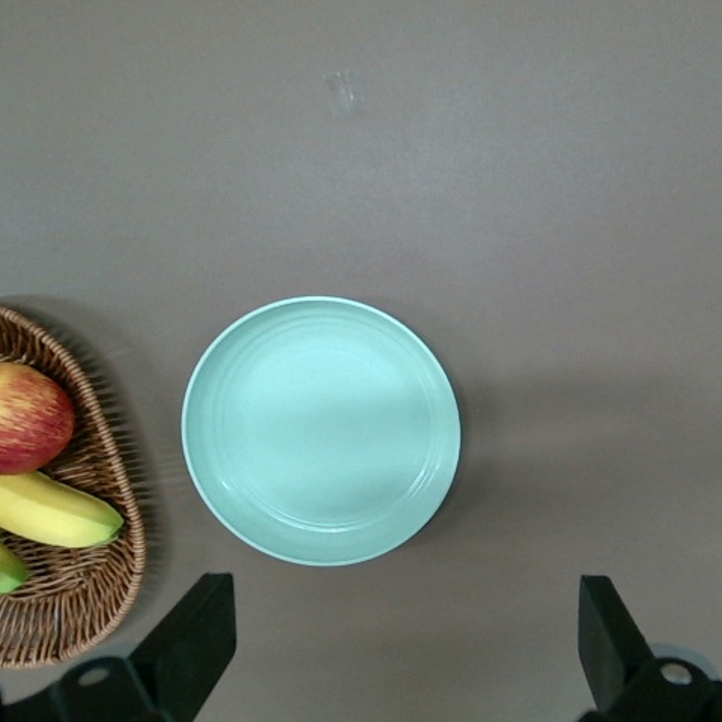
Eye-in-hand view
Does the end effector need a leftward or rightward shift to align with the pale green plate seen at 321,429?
Left.

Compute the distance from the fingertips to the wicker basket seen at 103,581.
39.0 centimetres.

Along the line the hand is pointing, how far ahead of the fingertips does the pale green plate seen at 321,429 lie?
27.1 centimetres.

